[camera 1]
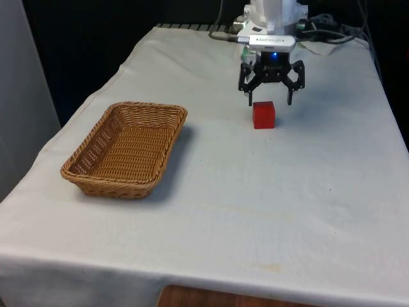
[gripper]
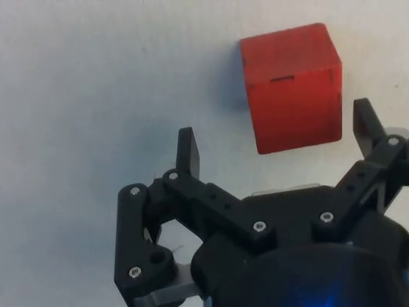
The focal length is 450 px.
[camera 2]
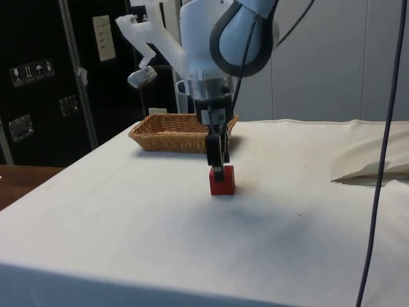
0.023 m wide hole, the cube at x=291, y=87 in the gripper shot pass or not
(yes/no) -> No.
